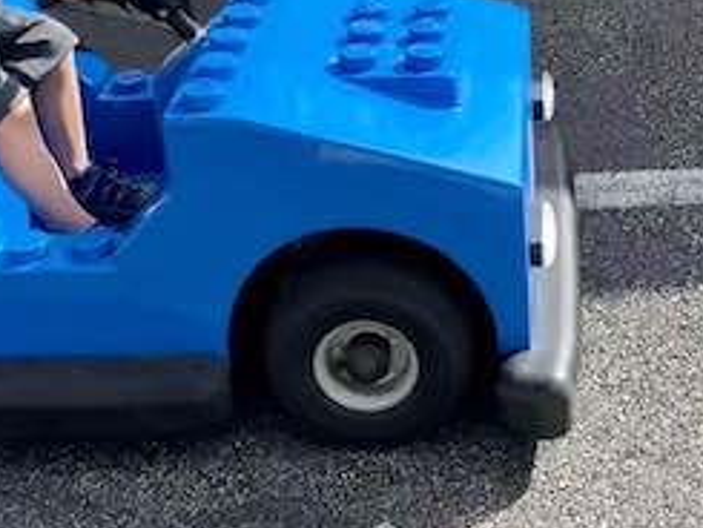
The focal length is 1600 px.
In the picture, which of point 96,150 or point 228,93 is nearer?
point 228,93

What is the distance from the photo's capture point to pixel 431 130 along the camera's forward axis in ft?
8.20

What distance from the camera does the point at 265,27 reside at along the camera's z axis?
2700 mm

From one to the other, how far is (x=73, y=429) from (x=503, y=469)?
2.30ft

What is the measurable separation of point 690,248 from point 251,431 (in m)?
0.98

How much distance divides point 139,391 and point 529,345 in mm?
628

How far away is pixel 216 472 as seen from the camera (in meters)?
2.70

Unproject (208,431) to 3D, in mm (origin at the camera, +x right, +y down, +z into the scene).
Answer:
(-239, 279, 2733)

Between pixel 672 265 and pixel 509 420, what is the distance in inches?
29.3

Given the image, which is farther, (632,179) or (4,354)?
(632,179)

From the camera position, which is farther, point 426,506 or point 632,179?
point 632,179

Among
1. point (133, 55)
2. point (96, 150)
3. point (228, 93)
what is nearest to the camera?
point (228, 93)

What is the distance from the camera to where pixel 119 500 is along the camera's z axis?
2666 mm

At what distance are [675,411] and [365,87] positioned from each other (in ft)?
2.51

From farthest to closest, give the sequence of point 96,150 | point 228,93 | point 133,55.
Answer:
point 133,55, point 96,150, point 228,93

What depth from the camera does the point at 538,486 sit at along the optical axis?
2.60m

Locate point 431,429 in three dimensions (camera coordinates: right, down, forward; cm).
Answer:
(13, 27, 269)

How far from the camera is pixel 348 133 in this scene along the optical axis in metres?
2.45

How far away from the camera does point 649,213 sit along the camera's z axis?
3.30 meters

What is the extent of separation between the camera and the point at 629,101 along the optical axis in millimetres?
3788

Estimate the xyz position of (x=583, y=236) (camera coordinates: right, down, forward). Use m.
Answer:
(0.47, -0.06, 3.25)

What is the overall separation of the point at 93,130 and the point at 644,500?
1.36 meters

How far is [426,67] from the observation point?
2.60 metres
